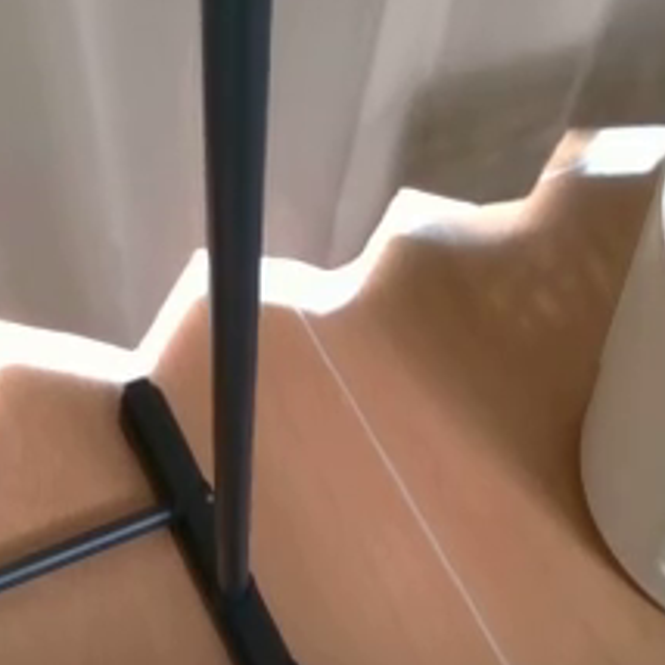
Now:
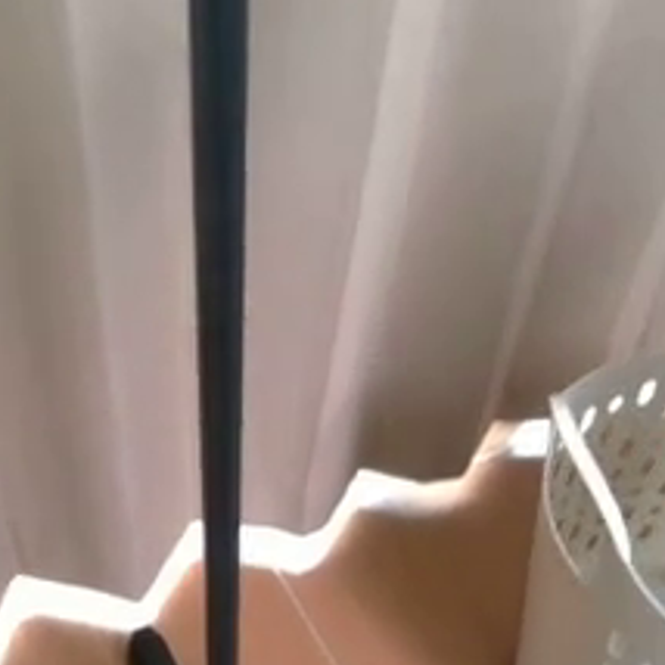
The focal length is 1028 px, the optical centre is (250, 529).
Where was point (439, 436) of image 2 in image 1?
[501, 149]
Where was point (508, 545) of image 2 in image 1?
[576, 281]
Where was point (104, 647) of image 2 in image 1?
[91, 403]
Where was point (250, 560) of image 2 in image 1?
[266, 302]
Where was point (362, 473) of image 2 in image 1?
[404, 194]
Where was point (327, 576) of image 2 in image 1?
[358, 317]
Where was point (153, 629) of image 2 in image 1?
[150, 381]
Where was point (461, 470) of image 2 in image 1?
[525, 190]
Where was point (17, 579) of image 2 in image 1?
out of view
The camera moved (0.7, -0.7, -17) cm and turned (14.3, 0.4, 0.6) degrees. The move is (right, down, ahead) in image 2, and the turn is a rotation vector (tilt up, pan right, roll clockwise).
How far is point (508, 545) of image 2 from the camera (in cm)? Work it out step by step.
In image 1: (576, 281)
Lens distortion: small
Without the rotation = (576, 281) rotated by (-14.3, -0.4, -0.6) degrees = (558, 539)
Shift in x = 558 - 508 = 50 px
Pixels from centre = 558 - 250 = 308 px
Depth = (focal length * move right - pixels from centre * move ahead) / shift = (1028 * 0.7 - 308 * (-17)) / 50 = (719.6 - (-5236)) / 50 = 5955.6 / 50 = 119.1 cm
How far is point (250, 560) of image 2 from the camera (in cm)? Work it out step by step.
In image 1: (266, 302)
Lens distortion: small
Without the rotation = (266, 302) rotated by (-14.3, -0.4, -0.6) degrees = (258, 562)
Shift in x = 258 - 250 = 8 px, too small to triangulate
Estimated depth ≈ 114.7 cm
